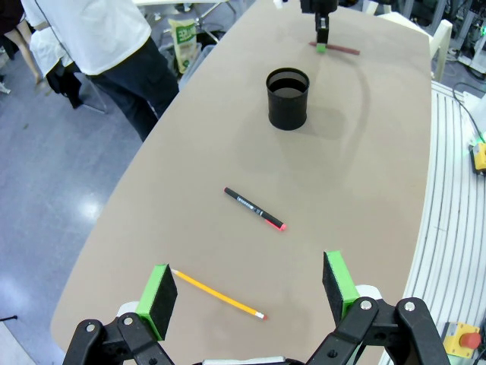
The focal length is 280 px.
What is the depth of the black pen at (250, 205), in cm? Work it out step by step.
Actual span ≈ 13.4 cm
Edge pixels: (224, 188), (284, 228)
Apparent span = √((284 − 224)² + (228 − 188)²) = 72 px
Depth = focal length × actual span / apparent span = 280 × 13.4 / 72 = 52.1 cm
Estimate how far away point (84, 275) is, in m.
0.481
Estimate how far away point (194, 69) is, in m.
1.819
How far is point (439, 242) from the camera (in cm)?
54.1
